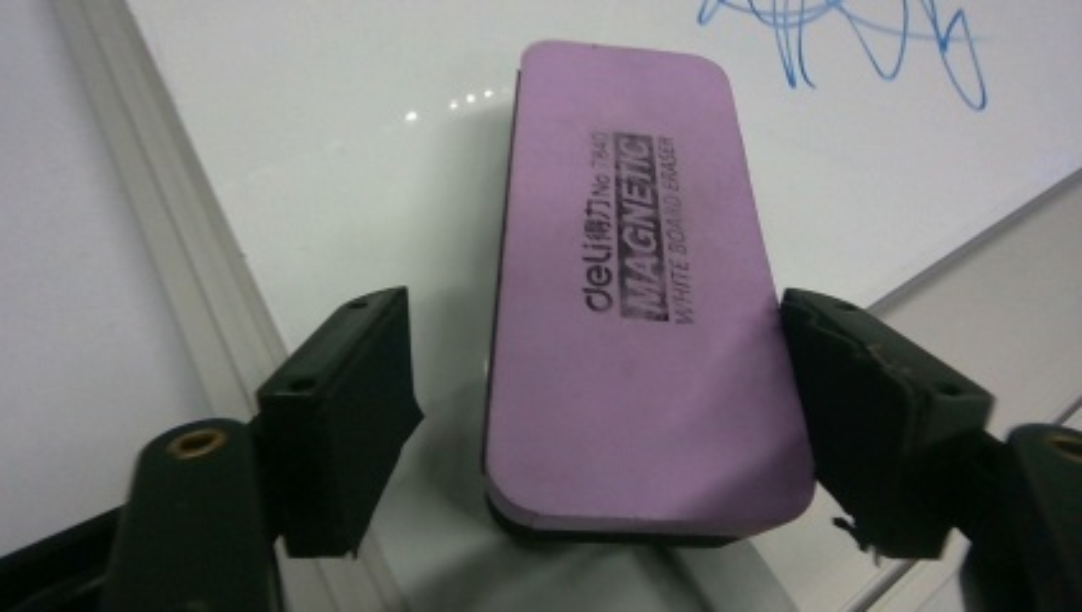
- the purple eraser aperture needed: 5 cm
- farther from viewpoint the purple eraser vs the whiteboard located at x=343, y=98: the whiteboard
